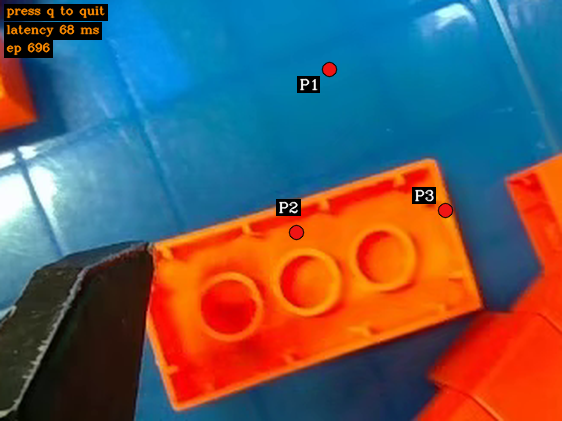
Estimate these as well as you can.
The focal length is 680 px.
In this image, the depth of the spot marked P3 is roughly 132 mm.
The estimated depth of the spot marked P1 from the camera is 145 mm.
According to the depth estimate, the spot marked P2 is 131 mm from the camera.
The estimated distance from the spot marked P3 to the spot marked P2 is 30 mm.
